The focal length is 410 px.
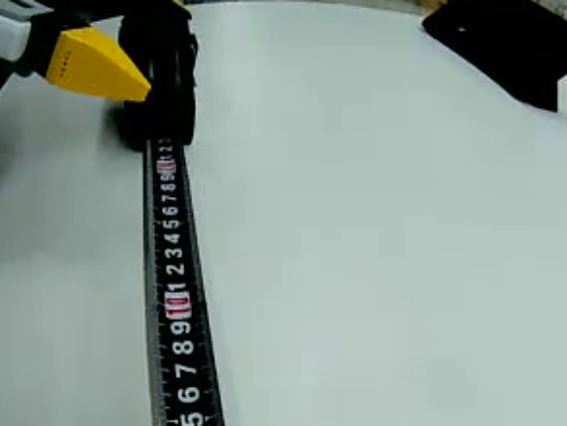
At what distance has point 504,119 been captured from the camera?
340mm

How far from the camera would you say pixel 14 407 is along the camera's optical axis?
0.434 ft

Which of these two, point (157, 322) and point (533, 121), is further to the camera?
point (533, 121)

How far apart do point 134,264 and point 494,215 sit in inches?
8.22

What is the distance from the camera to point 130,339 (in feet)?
0.526

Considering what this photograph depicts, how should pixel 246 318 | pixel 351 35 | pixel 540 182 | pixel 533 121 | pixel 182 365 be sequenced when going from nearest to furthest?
pixel 182 365 → pixel 246 318 → pixel 540 182 → pixel 533 121 → pixel 351 35

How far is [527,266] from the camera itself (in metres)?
0.206

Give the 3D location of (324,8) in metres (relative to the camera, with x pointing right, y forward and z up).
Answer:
(0.064, 0.557, 0.309)

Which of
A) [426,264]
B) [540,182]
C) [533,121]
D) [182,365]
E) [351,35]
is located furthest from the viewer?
[351,35]

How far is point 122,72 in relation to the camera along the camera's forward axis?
0.166m

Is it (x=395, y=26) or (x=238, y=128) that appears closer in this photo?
(x=238, y=128)

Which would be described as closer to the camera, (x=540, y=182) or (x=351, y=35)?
(x=540, y=182)

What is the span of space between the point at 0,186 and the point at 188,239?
6.16 inches

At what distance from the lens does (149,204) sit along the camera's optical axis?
0.209m

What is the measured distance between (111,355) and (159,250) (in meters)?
0.053

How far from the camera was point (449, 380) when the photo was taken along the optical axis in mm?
155

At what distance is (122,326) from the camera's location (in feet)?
0.541

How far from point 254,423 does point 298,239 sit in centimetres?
9.6

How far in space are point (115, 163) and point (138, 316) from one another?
11.9 centimetres

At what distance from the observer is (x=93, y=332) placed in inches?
6.38

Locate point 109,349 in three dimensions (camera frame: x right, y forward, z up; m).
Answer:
(-0.074, 0.156, -0.055)

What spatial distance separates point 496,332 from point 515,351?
1.4cm

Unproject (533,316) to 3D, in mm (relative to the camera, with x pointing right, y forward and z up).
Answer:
(131, 181, -44)
